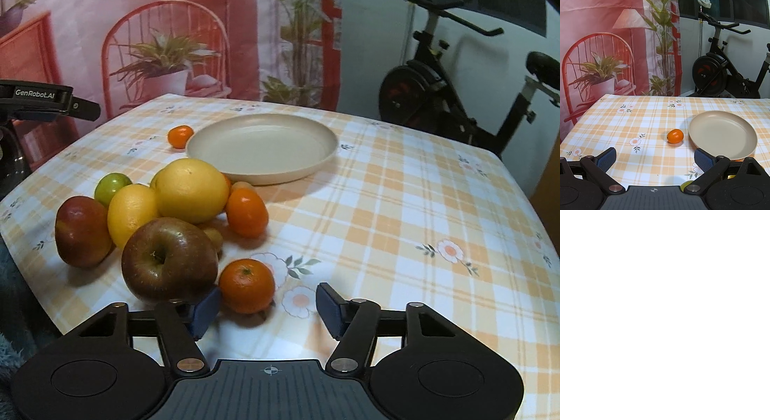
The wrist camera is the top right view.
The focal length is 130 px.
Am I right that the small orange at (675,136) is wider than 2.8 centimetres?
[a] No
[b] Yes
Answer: [b]
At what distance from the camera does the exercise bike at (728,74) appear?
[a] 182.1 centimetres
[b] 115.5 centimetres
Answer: [b]
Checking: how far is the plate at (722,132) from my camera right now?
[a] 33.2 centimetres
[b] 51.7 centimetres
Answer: [a]
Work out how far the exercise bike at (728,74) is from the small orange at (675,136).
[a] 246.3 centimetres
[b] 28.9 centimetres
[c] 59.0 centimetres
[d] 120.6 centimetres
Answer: [d]
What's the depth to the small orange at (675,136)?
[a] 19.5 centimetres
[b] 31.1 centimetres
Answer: [b]
